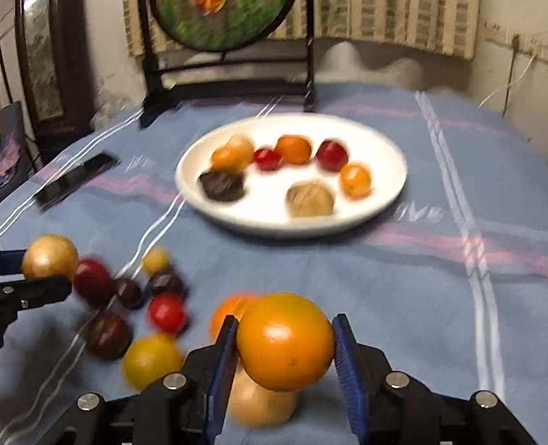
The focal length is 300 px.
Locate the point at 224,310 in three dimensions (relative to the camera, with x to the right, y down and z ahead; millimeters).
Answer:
(-31, 54, 181)

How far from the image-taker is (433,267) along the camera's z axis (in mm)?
228

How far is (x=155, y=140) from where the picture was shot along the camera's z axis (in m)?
0.485

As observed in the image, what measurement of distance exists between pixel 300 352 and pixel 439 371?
5.19 inches

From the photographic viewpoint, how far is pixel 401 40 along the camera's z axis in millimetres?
867

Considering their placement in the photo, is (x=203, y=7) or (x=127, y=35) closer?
(x=203, y=7)

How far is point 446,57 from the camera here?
0.876 meters

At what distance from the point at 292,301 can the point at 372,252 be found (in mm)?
161

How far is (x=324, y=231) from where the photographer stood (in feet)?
0.839

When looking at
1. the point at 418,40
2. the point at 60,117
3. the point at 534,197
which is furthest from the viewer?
the point at 60,117

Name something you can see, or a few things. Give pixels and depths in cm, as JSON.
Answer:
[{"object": "glossy orange fruit", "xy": [285, 342], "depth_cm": 9.6}]

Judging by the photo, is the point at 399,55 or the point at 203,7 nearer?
the point at 203,7

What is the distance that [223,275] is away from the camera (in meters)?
0.247

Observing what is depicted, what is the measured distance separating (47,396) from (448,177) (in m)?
0.466

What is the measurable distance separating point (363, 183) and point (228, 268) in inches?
6.12

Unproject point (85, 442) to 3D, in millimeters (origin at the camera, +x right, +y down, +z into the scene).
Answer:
(-45, 50, 46)

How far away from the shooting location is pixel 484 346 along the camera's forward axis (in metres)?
0.167

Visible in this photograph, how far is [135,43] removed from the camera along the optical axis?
3.727 feet
